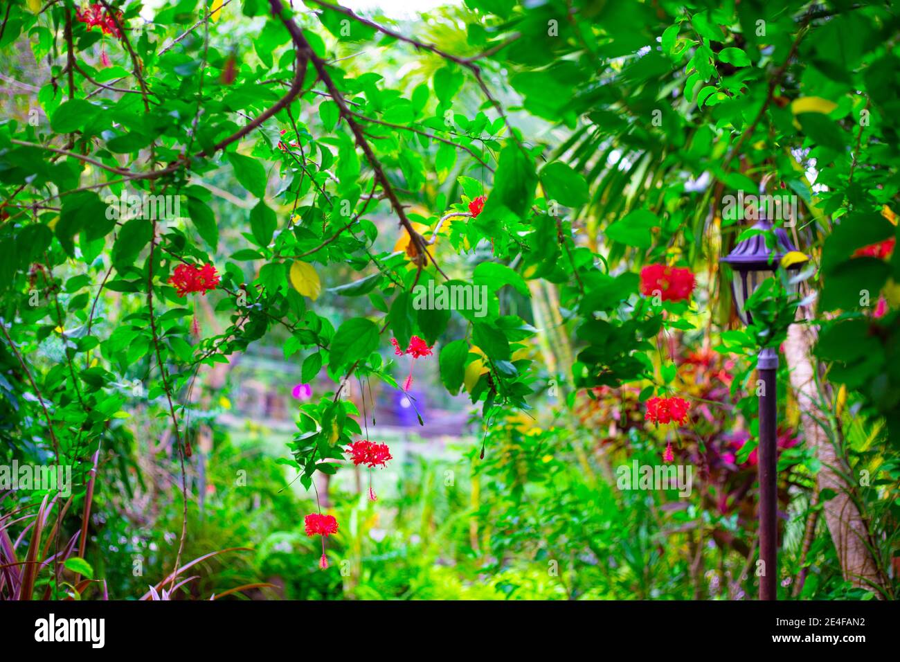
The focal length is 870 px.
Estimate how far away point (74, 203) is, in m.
0.945
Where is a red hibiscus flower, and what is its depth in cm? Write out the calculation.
Location: (370, 458)
Edges: (365, 439), (376, 499)
Size in the image = sqrt((376 - 365)^2 + (499 - 439)^2) = 61 px
True size ≈ 9.1 cm
Depth = focal length * true size / size in the image = 870 * 9.1 / 61 = 129.8 cm
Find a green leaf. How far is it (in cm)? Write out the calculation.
Location: (512, 183)
Edges: (506, 207), (520, 149)
Size in the image = sqrt((520 - 506)^2 + (207 - 149)^2) = 60 px
True size ≈ 6.1 cm
Depth = focal length * true size / size in the image = 870 * 6.1 / 60 = 88.5 cm
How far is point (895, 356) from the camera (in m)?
0.742
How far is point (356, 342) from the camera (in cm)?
101.7
